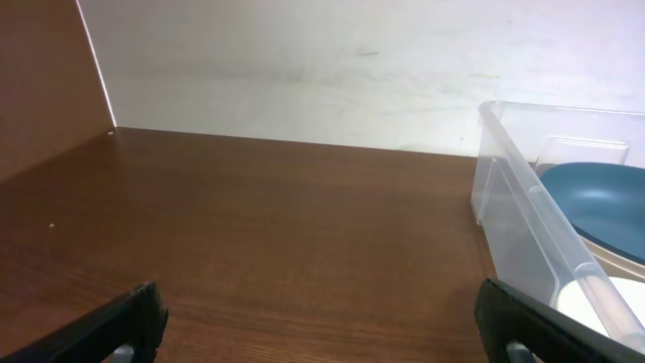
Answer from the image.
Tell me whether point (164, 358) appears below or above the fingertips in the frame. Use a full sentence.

In the frame, point (164, 358) is below the fingertips.

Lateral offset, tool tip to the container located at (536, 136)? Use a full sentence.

I need to move sideways to line up with the container located at (536, 136), and the move is 0.279 m right.

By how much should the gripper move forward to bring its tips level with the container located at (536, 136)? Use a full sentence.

In the pointing direction, the distance still to close between the jaws and the container located at (536, 136) is 0.338 m.

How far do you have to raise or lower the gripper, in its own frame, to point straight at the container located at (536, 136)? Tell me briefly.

Move the gripper 0.061 m down.

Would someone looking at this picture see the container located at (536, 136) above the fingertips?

Yes.

